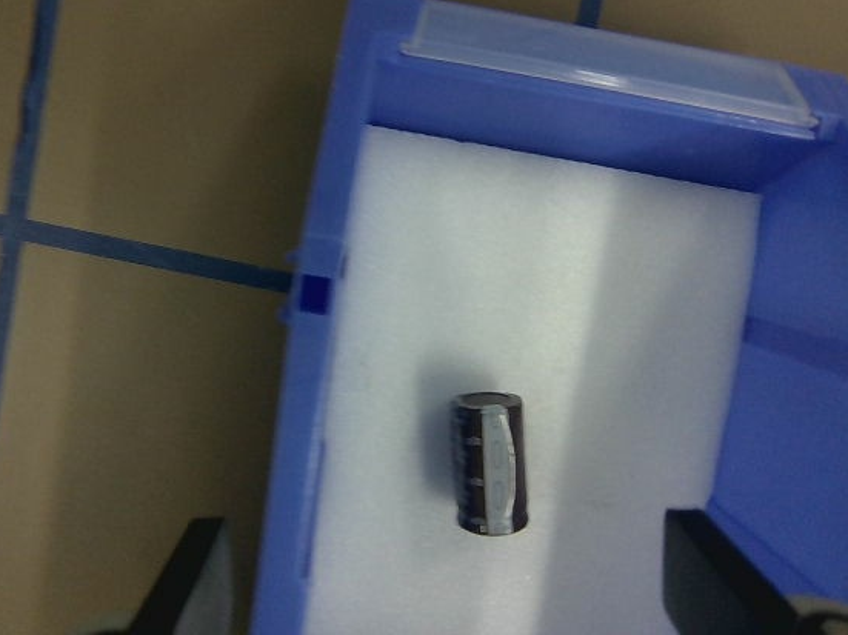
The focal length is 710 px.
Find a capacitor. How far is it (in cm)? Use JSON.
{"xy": [485, 418], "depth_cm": 27.8}
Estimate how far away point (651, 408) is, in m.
0.317
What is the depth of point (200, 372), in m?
0.310
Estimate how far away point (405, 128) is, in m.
0.299
